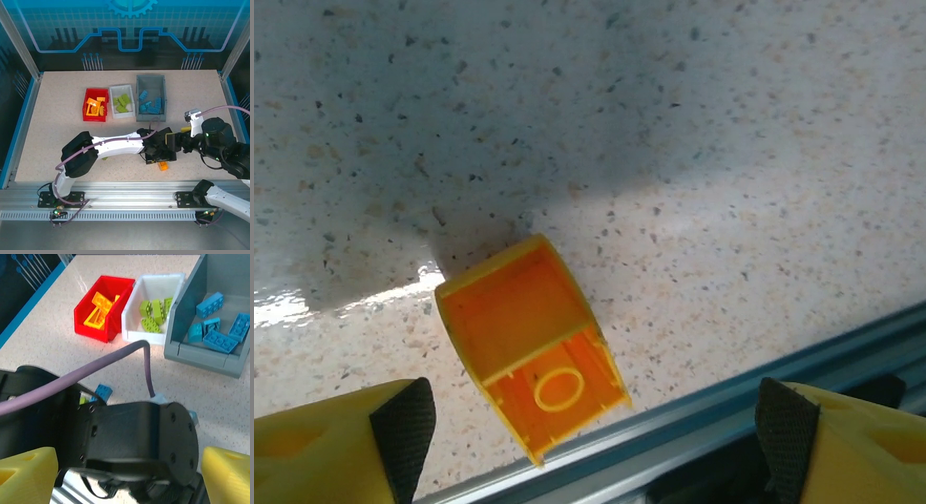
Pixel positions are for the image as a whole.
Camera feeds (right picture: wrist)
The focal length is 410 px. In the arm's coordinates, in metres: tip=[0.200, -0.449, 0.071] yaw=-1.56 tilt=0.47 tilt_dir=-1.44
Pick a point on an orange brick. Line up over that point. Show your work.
Orange brick: pixel (532, 341)
Spot straight below the gripper: (571, 365)
Gap right in the image ≈ -0.010 m
Gap up in the image ≈ 0.012 m
Image right, in the arm's axes = (cos(yaw), sin(yaw)) = (cos(-1.56), sin(-1.56)) = (0.011, -1.000)
Image up, in the arm's axes = (-sin(yaw), cos(yaw)) = (1.000, 0.011)
Move = gap right × image right + gap up × image up = -0.010 × (0.011, -1.000) + 0.012 × (1.000, 0.011) = (0.012, 0.010) m
Goal = tip + move = (0.200, -0.449) + (0.012, 0.010) = (0.212, -0.439) m
Distance to move = √(0.012² + 0.010²) = 0.016 m
Lined up already (within 0.02 m)? 0.016 < 0.02, so yes
